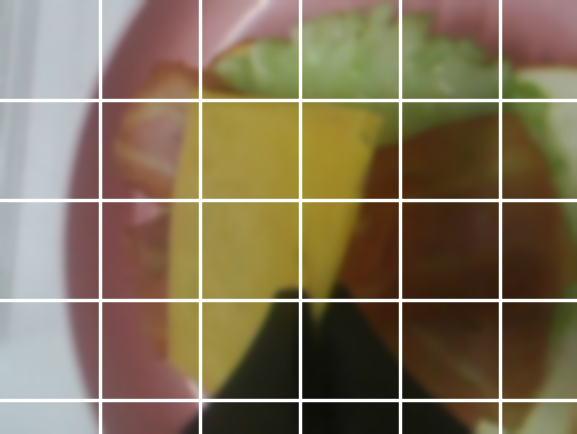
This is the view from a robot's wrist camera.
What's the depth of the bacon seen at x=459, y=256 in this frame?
roughly 17.3 centimeters
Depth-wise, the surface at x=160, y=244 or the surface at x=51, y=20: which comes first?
the surface at x=160, y=244
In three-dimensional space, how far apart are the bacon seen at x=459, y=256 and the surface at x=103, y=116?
roughly 12.6 centimeters
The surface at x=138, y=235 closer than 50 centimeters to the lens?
yep
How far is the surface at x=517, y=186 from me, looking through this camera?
roughly 16.6 centimeters
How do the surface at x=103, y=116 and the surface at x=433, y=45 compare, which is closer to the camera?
the surface at x=433, y=45
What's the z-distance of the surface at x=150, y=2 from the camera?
roughly 22.6 centimeters
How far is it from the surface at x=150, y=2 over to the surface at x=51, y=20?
roughly 8.4 centimeters
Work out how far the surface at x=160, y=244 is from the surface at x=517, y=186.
roughly 10.1 centimeters
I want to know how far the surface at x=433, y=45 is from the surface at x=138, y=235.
roughly 10.0 centimeters
